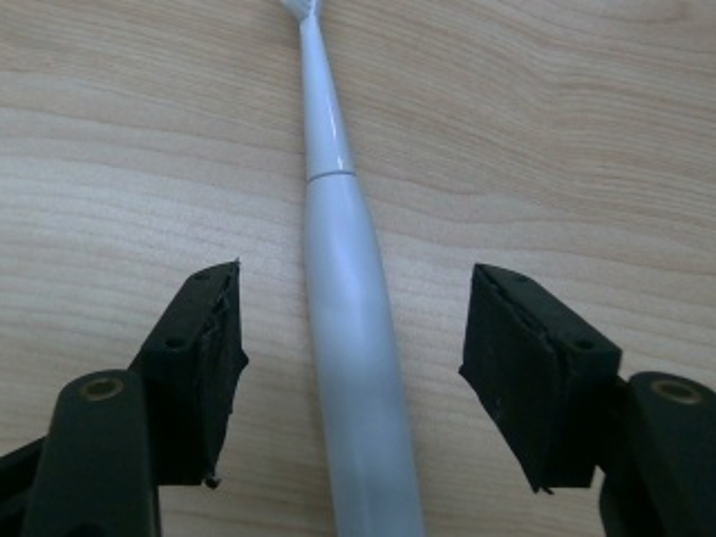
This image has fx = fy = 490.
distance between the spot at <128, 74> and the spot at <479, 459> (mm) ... 176
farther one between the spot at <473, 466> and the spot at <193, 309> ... spot at <473, 466>
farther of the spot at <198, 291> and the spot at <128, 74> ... spot at <128, 74>
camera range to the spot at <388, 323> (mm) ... 148
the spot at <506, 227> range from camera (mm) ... 175
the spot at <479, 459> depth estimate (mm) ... 161
